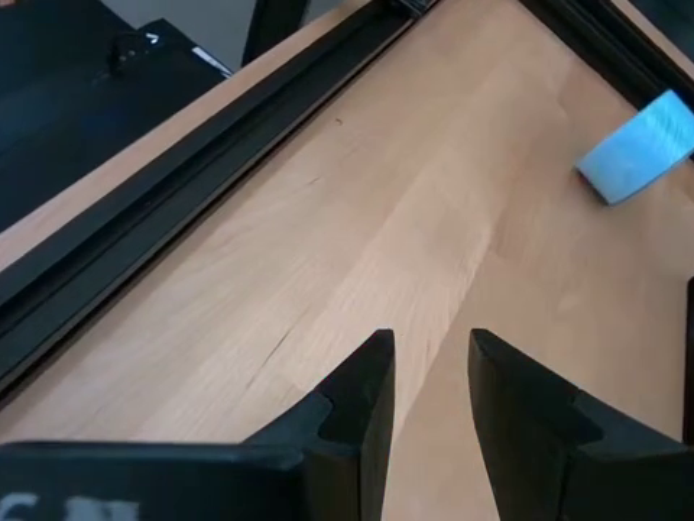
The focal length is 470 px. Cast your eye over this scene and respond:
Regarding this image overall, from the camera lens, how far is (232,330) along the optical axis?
0.158 meters

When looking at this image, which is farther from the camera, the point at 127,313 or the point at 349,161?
the point at 349,161

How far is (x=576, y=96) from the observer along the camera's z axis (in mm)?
323

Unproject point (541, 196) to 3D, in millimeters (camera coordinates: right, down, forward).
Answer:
(110, -37, 257)

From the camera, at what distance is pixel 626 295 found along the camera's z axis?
252 millimetres

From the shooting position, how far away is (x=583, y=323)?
227 mm

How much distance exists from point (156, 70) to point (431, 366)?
1.975ft

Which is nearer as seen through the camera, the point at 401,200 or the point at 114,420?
the point at 114,420

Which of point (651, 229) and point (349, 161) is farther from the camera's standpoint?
point (651, 229)

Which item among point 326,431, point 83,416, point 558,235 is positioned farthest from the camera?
point 558,235

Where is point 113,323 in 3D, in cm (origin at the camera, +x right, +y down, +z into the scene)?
(-6.9, 1.9, 14.5)

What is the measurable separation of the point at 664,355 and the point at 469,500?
6.17 inches

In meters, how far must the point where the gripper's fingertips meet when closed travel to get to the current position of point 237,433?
0.072

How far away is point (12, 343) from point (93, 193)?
0.181ft

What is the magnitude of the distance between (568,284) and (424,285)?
0.092m

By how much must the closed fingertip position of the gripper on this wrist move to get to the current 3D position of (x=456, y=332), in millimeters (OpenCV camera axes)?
(27, 10, 85)

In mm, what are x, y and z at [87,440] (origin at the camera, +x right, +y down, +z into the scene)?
(-71, 49, 133)

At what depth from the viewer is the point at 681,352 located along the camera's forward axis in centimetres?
25.1

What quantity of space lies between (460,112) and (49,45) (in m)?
0.570

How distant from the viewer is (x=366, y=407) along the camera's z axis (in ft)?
0.222

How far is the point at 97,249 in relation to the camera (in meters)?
0.138

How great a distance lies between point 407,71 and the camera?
0.837ft

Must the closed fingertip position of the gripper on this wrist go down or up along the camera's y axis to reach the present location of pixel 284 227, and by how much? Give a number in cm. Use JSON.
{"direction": "up", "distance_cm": 3.3}

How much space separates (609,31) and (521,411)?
0.408 m

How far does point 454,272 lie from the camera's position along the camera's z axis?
0.679 ft

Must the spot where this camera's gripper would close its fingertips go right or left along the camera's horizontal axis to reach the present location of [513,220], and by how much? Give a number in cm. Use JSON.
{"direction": "right", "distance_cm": 6.8}

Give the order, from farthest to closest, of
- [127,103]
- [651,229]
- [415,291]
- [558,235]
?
1. [127,103]
2. [651,229]
3. [558,235]
4. [415,291]
